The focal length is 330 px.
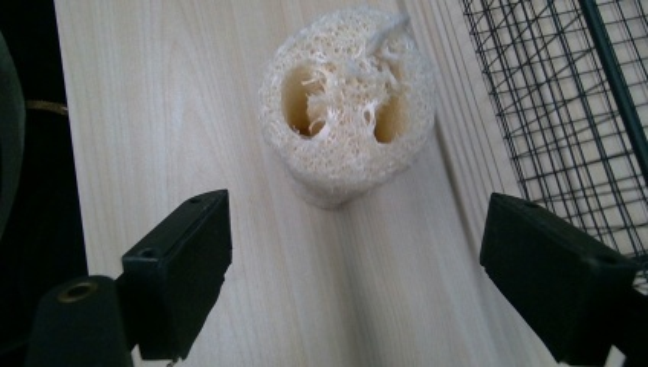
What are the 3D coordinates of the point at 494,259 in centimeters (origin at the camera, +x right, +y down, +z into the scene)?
(4.7, 2.1, 9.2)

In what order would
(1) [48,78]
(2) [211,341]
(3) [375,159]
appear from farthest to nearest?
1. (1) [48,78]
2. (2) [211,341]
3. (3) [375,159]

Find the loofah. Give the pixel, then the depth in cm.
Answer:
(347, 104), 11.7 cm

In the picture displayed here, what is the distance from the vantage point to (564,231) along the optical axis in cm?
7.2

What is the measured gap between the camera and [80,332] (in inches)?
2.04

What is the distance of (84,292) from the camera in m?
0.061

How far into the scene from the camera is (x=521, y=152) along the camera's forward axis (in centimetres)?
18.9

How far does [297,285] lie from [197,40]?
0.156 meters

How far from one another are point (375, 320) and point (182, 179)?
13.2 cm

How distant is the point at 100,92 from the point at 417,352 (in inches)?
9.17

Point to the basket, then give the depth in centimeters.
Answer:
(564, 98), 19.3 centimeters

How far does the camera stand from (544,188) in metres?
0.186

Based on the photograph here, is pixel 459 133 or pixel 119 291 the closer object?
pixel 119 291

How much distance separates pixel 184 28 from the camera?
0.201 m

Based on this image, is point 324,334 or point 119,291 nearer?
point 119,291

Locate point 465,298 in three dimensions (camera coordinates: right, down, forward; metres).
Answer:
(0.077, 0.063, 0.179)

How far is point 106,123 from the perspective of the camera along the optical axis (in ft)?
0.632

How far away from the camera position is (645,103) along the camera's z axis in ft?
0.630

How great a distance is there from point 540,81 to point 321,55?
15.1 cm
